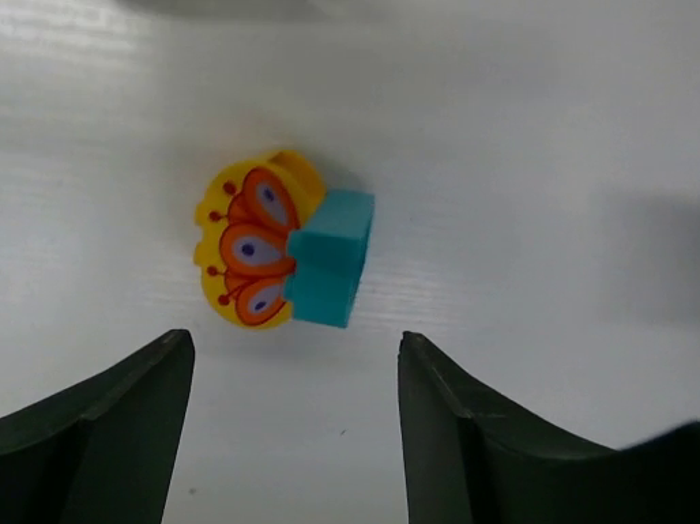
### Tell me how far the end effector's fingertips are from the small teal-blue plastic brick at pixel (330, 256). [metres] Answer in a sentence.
The small teal-blue plastic brick at pixel (330, 256) is 0.03m away.

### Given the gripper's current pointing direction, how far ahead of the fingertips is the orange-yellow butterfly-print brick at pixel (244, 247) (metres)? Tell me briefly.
Roughly 0.05m.

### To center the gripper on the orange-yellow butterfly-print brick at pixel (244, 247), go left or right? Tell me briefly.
Left.

